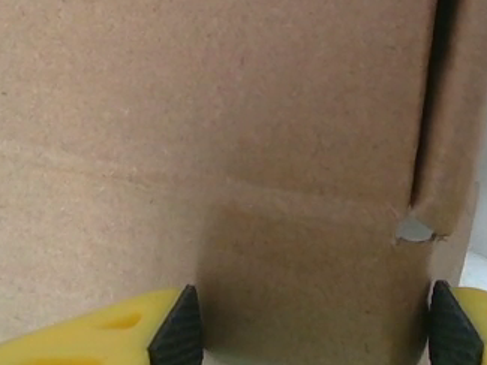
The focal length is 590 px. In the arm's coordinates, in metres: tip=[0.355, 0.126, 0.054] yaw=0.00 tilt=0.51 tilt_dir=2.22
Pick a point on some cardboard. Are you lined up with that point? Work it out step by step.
Cardboard: pixel (143, 5)
Spot straight below the gripper: (316, 316)
Gap right in the picture ≈ -0.029 m
Gap up in the picture ≈ 0.051 m
Picture right, in the arm's axes = (cos(yaw), sin(yaw)) = (cos(0.00), sin(0.00)) = (1.000, 0.000)
Picture up, in the arm's axes = (-sin(yaw), cos(yaw)) = (0.000, 1.000)
Move = gap right * picture right + gap up * picture up = -0.029 * (1.000, 0.000) + 0.051 * (0.000, 1.000) = (-0.029, 0.051) m
Goal = tip + move = (0.355, 0.126) + (-0.029, 0.051) = (0.326, 0.177) m
Length of the move = sqrt((-0.029)^2 + 0.051^2) = 0.059 m
Lined up (within 0.02 m)? 0.059 >= 0.02, so no
